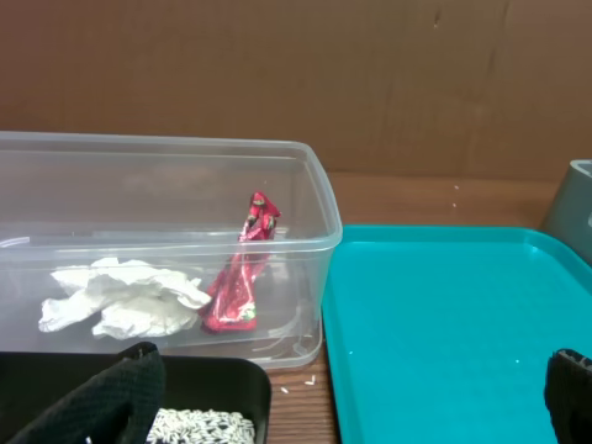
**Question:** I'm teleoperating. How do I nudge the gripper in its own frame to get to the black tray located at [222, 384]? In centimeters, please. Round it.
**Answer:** Left 8 centimeters, down 13 centimeters, forward 11 centimeters

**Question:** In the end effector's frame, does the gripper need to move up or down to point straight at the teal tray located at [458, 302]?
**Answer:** Down

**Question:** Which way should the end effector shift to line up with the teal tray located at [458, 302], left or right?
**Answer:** Right

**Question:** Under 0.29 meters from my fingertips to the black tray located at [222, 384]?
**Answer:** Yes

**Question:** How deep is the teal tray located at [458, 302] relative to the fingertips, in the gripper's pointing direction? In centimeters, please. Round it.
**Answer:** 24 centimeters

